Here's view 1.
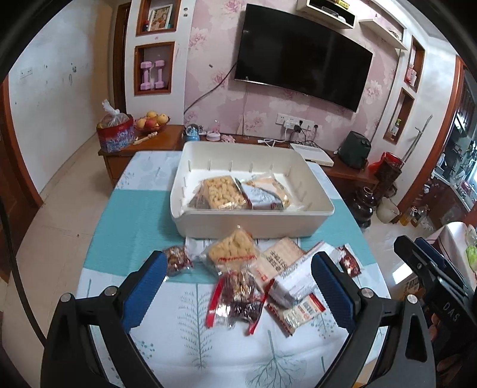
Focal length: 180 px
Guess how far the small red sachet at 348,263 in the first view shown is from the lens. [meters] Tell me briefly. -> Looks like 0.325 meters.
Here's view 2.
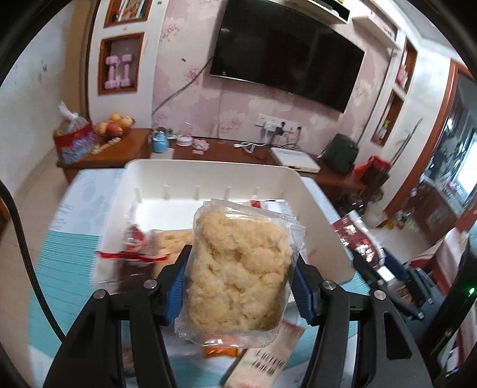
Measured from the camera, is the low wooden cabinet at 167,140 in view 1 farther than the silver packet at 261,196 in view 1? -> yep
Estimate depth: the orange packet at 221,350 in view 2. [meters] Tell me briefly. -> The camera is 0.162 meters from the orange packet at 221,350 in view 2.
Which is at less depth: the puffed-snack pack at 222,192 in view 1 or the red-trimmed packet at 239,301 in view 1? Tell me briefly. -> The red-trimmed packet, it seems.
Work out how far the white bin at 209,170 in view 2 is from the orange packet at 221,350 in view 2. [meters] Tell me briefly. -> Around 0.278 meters, point to point.
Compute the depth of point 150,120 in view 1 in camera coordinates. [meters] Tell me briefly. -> 0.963 meters from the camera.
